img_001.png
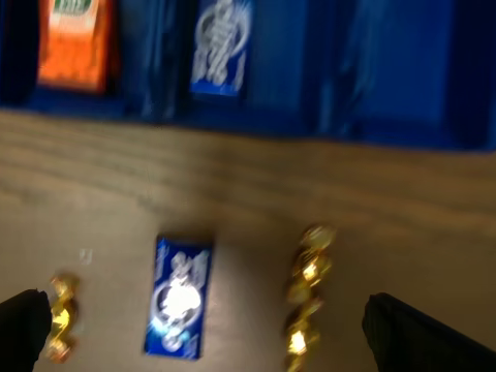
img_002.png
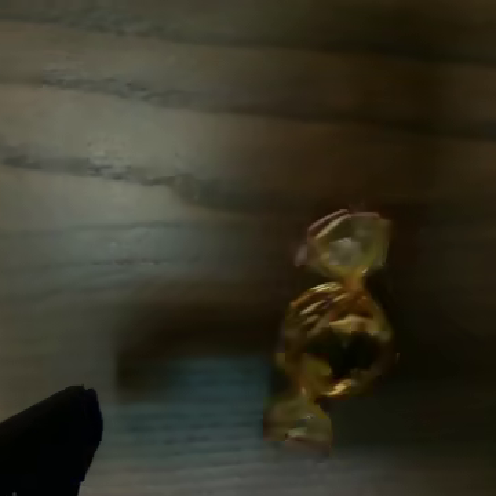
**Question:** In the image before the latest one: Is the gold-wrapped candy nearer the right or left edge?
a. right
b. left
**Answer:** b. left

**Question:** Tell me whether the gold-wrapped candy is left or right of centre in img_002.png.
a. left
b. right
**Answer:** b. right

